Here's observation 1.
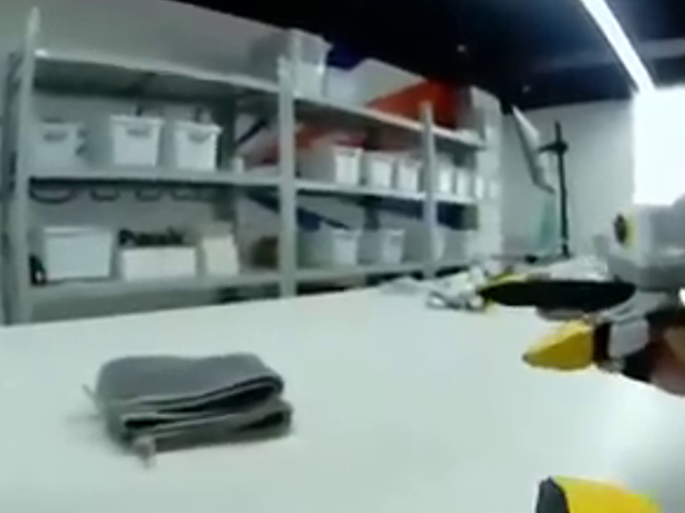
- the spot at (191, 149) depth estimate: 2.4 metres
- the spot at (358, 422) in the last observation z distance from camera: 0.5 metres
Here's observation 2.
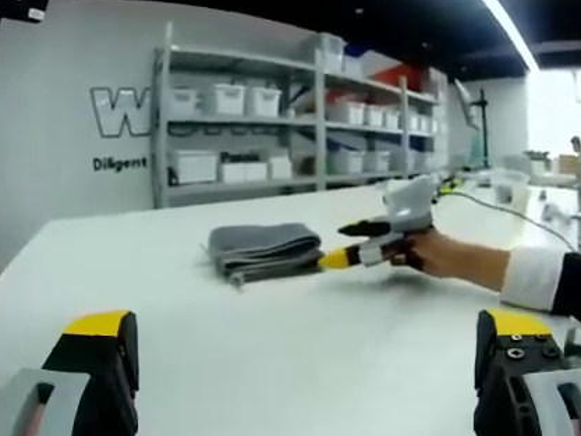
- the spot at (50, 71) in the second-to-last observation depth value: 2.0 metres
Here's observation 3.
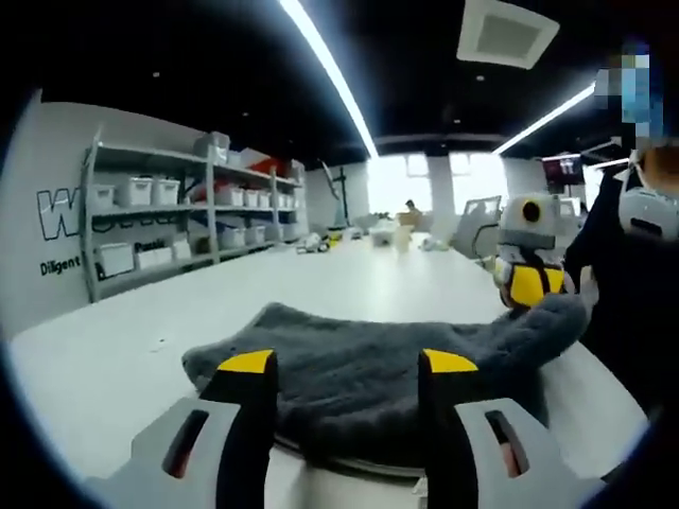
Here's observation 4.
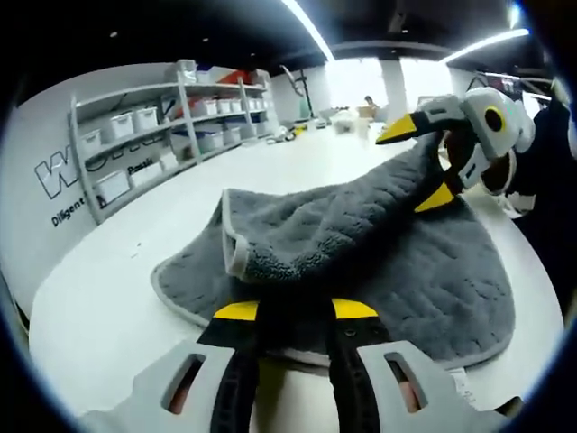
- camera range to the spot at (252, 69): 3.9 metres
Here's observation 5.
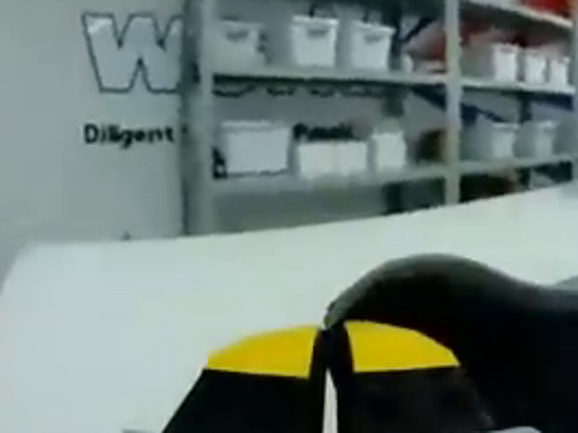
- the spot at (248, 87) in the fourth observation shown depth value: 3.2 metres
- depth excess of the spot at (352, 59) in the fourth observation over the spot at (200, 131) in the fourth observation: 1.0 metres
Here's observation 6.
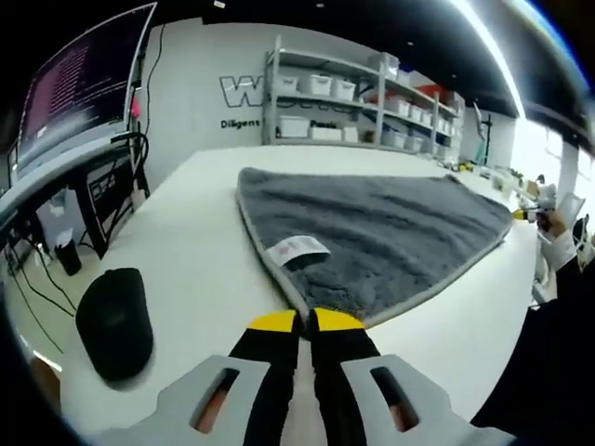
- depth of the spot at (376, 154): 1.0 metres
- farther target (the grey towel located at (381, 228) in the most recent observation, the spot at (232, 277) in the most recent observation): The grey towel located at (381, 228) in the most recent observation
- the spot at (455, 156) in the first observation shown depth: 5.0 metres
